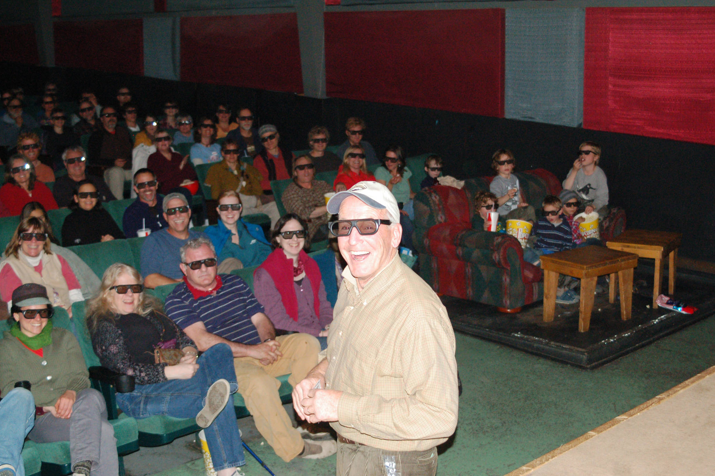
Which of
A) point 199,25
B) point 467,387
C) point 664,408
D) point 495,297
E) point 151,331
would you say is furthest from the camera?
point 199,25

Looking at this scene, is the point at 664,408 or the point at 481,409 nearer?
the point at 664,408

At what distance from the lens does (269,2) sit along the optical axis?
380 inches

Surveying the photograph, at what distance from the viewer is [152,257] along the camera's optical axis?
459 centimetres

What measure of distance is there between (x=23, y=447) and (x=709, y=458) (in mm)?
2743

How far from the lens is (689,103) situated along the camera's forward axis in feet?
19.6

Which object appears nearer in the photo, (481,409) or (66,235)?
(481,409)

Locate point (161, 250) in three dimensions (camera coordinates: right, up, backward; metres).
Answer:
(-1.29, -0.08, -4.62)

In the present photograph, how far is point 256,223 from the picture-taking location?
6.35 meters

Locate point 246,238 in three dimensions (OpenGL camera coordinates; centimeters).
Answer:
(-80, 0, -506)

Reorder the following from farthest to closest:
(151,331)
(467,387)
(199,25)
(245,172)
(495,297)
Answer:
(199,25), (245,172), (495,297), (467,387), (151,331)

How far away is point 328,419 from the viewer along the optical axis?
5.86ft

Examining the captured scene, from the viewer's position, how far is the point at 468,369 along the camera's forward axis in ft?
15.3

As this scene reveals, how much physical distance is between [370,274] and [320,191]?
4.41 m

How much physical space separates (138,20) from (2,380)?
10040mm

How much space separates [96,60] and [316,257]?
10587 millimetres

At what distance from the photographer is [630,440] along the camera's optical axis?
2.36 metres

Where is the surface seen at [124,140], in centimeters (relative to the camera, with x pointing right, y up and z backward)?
(-278, 116, -830)

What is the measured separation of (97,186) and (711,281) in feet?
17.9

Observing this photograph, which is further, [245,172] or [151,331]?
[245,172]

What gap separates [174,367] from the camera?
11.5ft

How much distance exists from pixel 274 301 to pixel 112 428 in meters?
1.20

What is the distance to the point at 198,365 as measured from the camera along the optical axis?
138 inches
